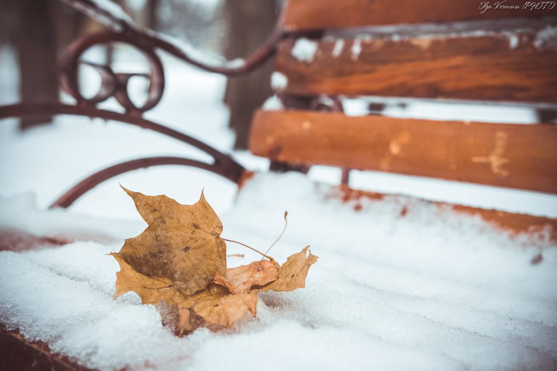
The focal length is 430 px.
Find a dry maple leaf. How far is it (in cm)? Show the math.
Location: (197, 265)
Opposite edges: (125, 242), (302, 287)
Size in pixels = sqrt((302 - 125)^2 + (287 - 242)^2) = 183 px
Actual size: about 14.1 cm
Distance from the camera = focal length * actual size / size in pixels = 430 * 14.1 / 183 = 33.1 cm
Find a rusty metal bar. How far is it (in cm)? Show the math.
Location: (133, 167)
Opposite edges: (51, 205), (240, 172)
Size in pixels = sqrt((240 - 51)^2 + (205 - 172)^2) = 192 px
Actual size: about 25.8 cm
Distance from the camera = focal length * actual size / size in pixels = 430 * 25.8 / 192 = 57.8 cm
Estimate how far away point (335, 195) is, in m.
0.630
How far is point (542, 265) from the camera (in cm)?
48.4
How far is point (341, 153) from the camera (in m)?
0.620
